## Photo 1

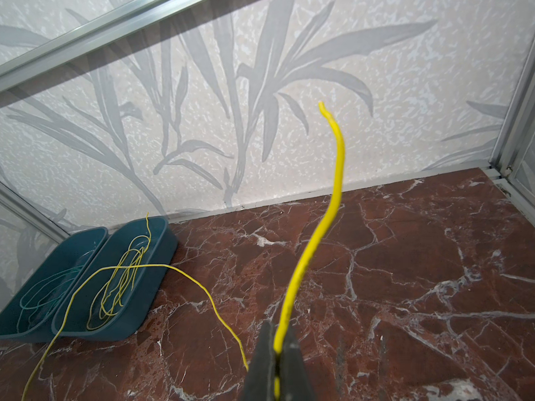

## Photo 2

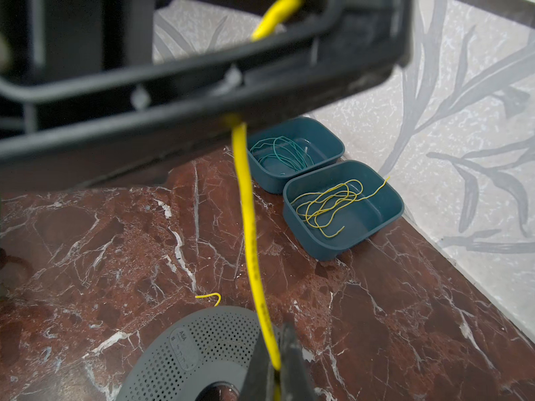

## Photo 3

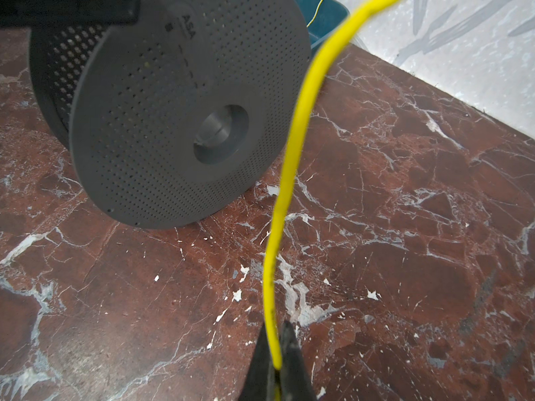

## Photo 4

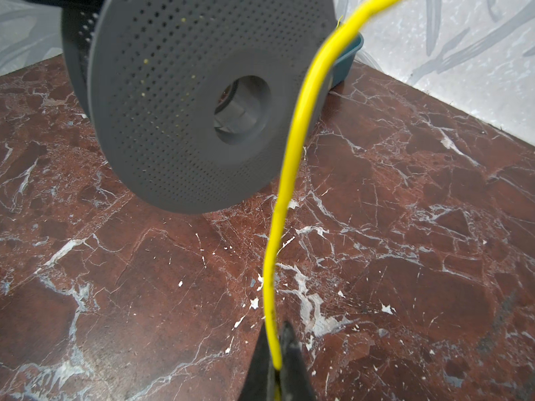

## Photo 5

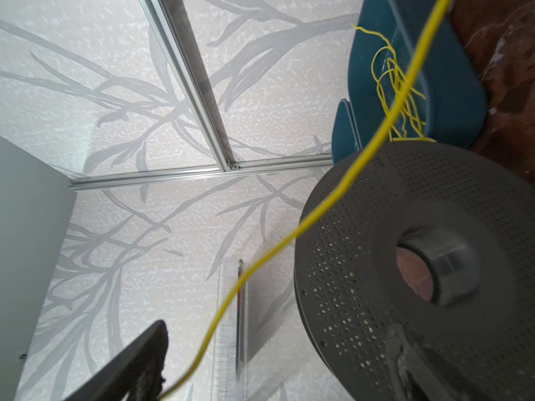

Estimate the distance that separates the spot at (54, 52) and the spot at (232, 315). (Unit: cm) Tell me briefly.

I get 62.6 cm.

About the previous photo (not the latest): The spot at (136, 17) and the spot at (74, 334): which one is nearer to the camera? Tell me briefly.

The spot at (136, 17), I think.

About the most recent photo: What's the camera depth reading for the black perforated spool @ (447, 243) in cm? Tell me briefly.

Looks like 16.6 cm.

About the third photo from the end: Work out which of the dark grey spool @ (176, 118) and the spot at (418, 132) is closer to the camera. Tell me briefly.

The dark grey spool @ (176, 118) is closer.

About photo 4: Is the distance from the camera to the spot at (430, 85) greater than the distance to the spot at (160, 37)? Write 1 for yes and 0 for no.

1

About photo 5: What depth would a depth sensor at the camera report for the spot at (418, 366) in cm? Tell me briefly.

I'd estimate 6.9 cm.

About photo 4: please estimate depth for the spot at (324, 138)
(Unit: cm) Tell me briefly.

Maybe 36.7 cm.

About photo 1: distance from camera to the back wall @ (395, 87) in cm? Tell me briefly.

I'd estimate 39.5 cm.

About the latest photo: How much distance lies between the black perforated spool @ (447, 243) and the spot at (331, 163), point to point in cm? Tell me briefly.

Straight line: 61.9 cm.

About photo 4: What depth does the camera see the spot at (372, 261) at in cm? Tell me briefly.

It's about 26.5 cm away.

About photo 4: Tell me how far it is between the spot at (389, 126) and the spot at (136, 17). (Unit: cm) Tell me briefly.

My estimate is 39.3 cm.

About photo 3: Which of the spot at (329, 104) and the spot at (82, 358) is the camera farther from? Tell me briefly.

It would be the spot at (329, 104).

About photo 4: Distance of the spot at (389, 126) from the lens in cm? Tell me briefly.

The camera is 38.6 cm from the spot at (389, 126).

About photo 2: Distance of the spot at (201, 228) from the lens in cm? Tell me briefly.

43.0 cm or so.

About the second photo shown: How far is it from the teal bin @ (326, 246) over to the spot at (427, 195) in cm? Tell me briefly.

About 32.0 cm apart.

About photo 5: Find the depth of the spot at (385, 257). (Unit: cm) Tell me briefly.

The camera is 15.6 cm from the spot at (385, 257).

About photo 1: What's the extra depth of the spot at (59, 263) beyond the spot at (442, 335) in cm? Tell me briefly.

31.7 cm behind.

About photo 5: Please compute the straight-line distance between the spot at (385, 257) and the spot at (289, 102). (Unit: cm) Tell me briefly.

The distance is about 50.1 cm.

